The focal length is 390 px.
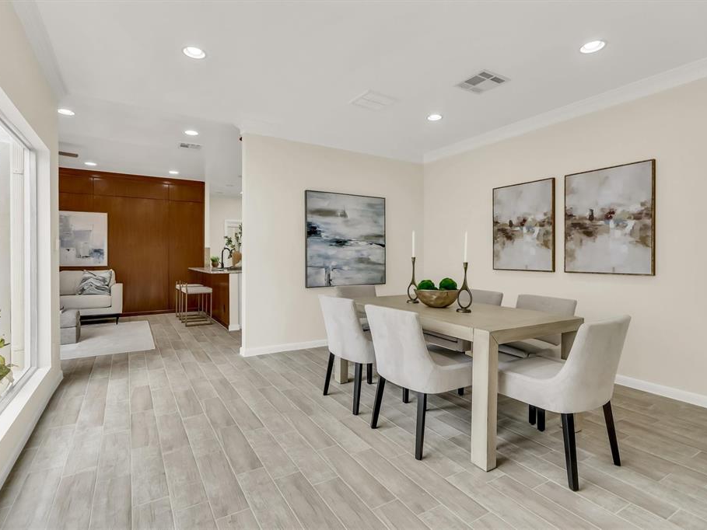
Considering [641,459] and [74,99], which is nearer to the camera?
[641,459]

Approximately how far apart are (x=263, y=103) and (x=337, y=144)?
1332 mm

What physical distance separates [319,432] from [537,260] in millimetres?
2845

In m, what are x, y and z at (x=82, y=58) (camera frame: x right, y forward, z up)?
(-1.99, 2.94, 1.52)

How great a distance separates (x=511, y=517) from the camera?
1.67 meters

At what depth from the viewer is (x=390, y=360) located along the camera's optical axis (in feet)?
7.67

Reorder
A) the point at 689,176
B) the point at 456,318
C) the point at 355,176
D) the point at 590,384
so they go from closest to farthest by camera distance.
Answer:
the point at 590,384
the point at 456,318
the point at 689,176
the point at 355,176

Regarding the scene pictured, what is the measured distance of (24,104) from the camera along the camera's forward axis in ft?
8.02

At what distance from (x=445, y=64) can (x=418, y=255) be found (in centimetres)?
303

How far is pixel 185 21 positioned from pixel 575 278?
379 centimetres

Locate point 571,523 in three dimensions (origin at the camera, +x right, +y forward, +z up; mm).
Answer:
(912, 1628, -1082)

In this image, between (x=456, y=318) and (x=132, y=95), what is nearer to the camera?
(x=456, y=318)

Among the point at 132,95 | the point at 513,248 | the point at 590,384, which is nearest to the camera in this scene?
the point at 590,384

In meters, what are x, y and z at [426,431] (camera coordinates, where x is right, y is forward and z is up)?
(0.47, 2.50, -1.06)

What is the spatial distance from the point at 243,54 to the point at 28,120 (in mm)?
1438

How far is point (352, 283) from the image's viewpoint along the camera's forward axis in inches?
202

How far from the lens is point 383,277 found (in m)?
5.36

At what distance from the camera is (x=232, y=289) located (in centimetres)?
577

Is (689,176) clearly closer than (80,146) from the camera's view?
Yes

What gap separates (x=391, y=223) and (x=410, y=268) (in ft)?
2.33

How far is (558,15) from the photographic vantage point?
7.72 ft

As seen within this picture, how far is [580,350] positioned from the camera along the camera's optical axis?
1.79 metres

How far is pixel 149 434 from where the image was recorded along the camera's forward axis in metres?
2.51
